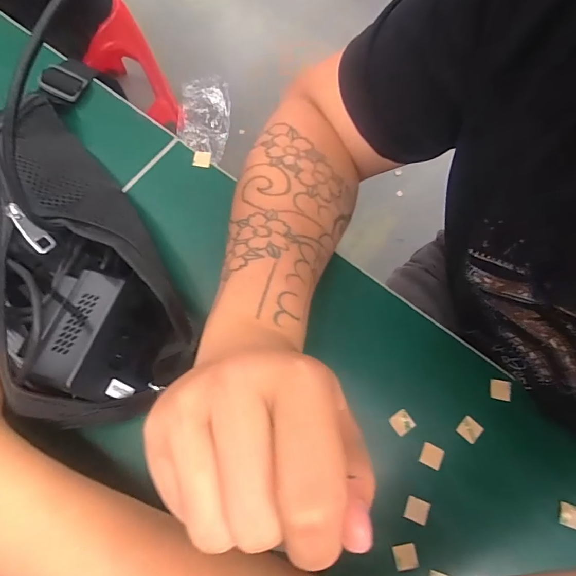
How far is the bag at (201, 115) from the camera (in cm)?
122.7
